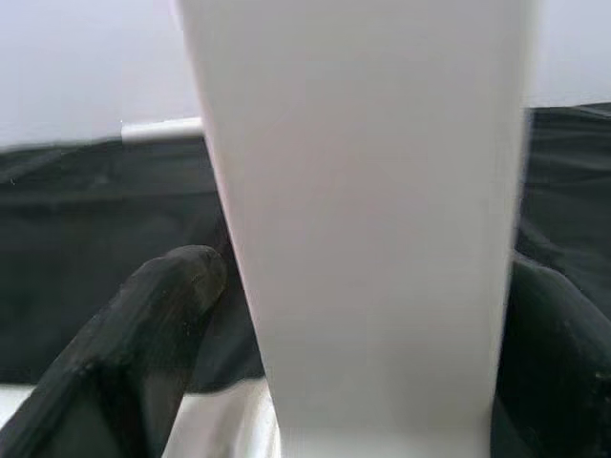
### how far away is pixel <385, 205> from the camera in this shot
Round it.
2 inches

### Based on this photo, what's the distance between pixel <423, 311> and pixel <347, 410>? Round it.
1 inch

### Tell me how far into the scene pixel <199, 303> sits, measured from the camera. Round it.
3 inches

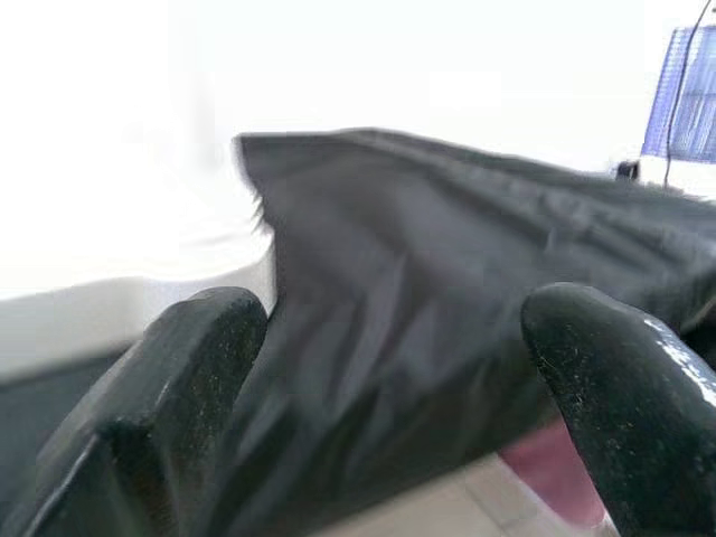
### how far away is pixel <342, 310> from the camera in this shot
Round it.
9 inches

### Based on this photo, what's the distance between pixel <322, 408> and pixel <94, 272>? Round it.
4 inches

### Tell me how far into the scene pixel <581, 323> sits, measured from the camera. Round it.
3 inches

